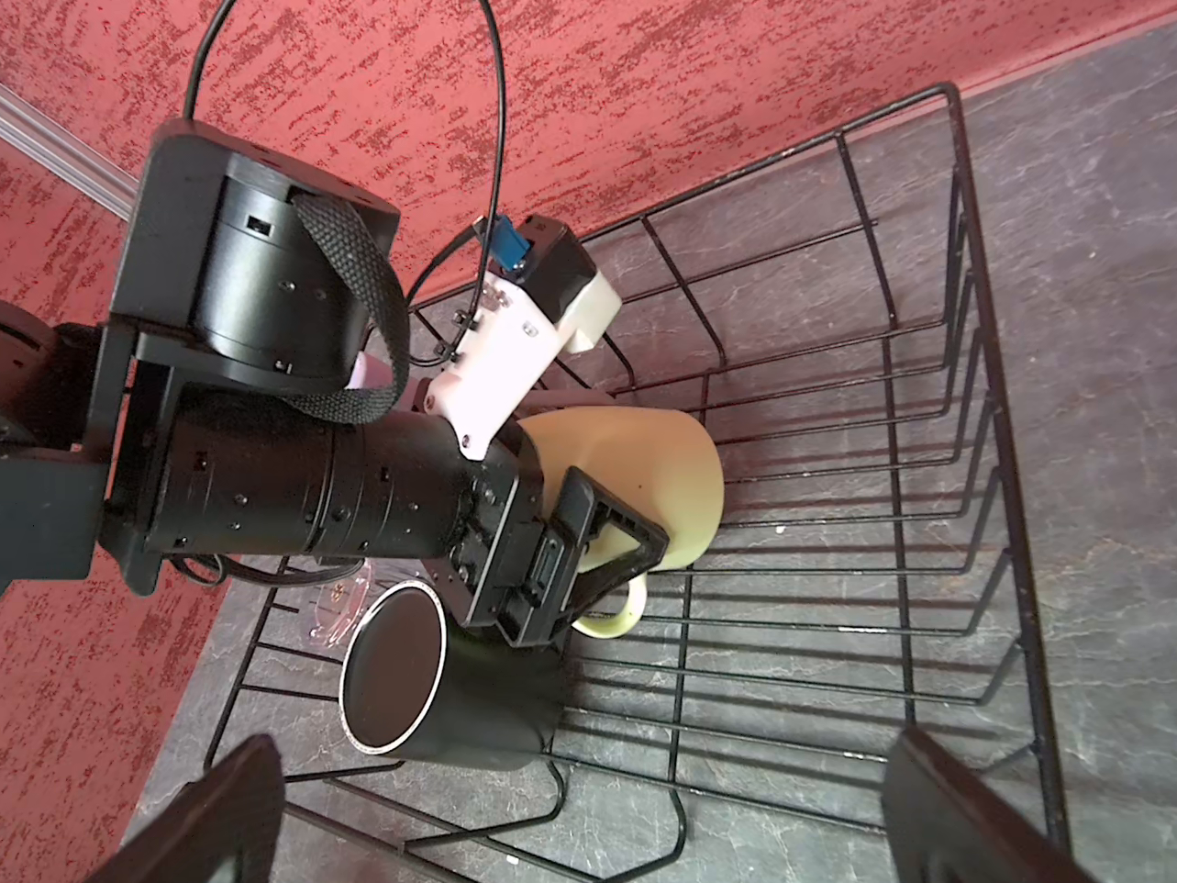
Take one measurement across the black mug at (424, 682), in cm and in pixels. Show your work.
Actual size ≈ 12.0 cm
Endpoints: (350, 645), (547, 744)
Apparent size = √((547 - 350)² + (744 - 645)²) = 220 px
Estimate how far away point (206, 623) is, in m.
0.769
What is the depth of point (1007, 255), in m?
0.348
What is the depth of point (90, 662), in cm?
67.2
